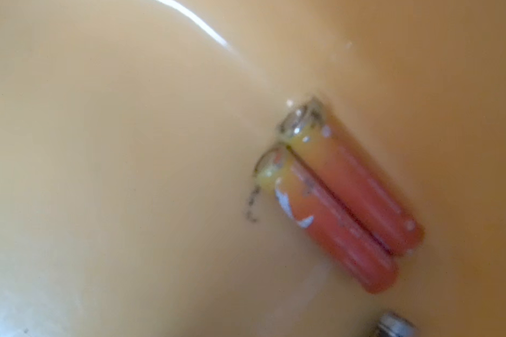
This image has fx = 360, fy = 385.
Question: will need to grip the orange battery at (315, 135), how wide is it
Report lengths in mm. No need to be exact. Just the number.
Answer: 11

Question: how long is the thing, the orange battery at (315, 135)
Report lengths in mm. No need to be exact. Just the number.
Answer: 43

